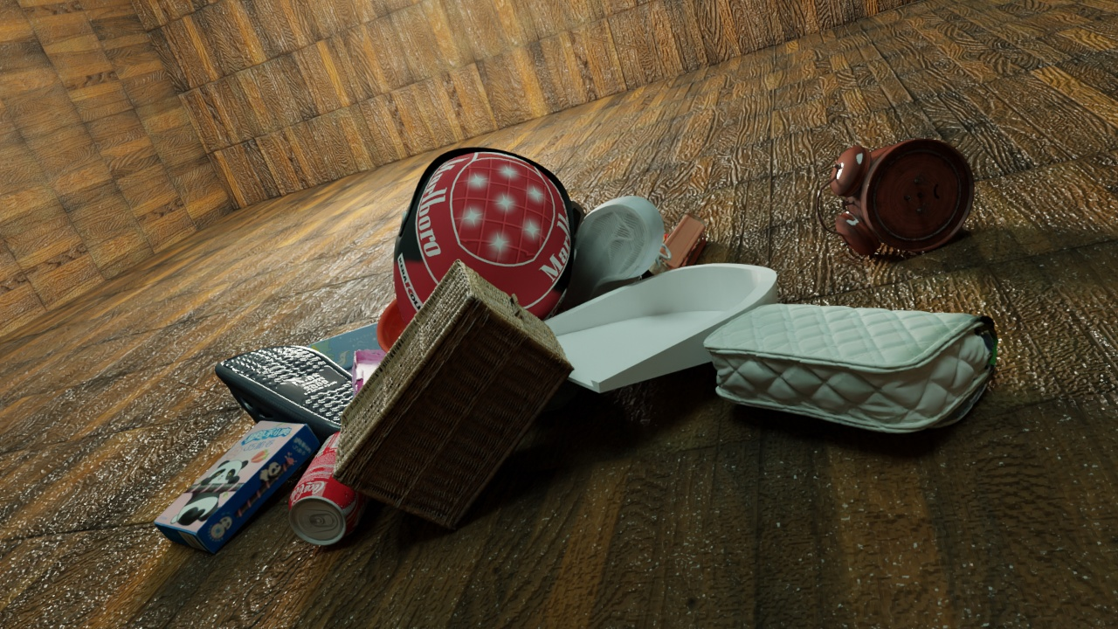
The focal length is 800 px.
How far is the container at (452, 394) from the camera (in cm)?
68.1
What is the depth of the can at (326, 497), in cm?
73.4
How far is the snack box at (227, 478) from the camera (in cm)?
83.0
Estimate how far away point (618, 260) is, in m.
0.881
